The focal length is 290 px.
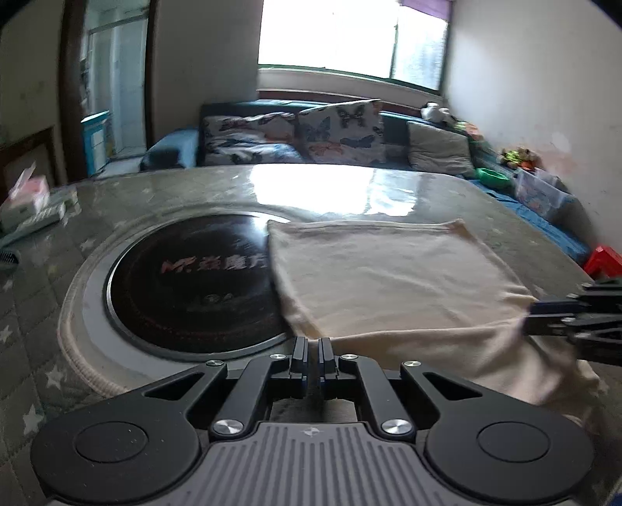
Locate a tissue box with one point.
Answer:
(27, 191)

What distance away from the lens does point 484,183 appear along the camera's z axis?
5.819 feet

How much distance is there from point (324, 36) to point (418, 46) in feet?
3.369

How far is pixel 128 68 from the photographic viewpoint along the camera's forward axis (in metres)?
2.541

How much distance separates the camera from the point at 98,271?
0.785ft

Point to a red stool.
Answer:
(602, 260)

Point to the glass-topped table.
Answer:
[155,187]

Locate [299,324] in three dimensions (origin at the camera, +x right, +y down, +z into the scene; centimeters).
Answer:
(-1.0, 3.8, 20.8)

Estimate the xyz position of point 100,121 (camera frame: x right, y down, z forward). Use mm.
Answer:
(-2283, -1628, 2130)

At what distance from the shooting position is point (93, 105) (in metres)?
2.478

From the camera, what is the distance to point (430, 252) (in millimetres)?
311

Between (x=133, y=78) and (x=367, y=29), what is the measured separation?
301.4 centimetres

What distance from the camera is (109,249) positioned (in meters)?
0.271

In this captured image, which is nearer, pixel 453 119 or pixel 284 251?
pixel 284 251

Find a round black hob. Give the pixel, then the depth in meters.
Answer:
(186, 280), 0.248 meters

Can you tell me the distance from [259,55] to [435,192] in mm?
1790

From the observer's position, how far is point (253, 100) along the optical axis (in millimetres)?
1730

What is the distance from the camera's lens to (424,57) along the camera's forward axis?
2.253 metres

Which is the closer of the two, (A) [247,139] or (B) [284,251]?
(B) [284,251]

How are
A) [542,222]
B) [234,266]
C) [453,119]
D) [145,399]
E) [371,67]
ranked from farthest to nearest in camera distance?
1. [371,67]
2. [453,119]
3. [542,222]
4. [234,266]
5. [145,399]

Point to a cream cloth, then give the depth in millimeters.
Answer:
[388,272], 273 millimeters

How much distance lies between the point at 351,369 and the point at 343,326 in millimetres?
113
